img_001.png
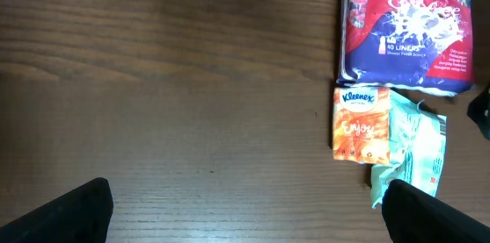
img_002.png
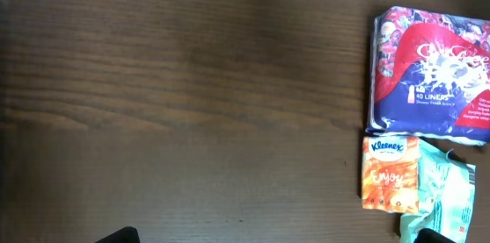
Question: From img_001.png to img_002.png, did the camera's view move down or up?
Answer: up

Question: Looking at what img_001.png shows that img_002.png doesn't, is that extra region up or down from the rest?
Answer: down

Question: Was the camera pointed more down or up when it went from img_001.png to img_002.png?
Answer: up

